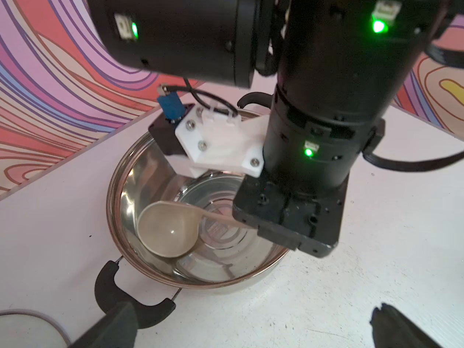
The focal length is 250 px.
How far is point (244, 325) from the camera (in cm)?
33.0
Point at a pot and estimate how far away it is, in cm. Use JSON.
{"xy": [232, 257], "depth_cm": 38.0}
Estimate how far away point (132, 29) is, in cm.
8.4
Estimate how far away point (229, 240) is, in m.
0.398
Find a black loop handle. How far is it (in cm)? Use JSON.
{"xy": [151, 315], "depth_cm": 23.0}
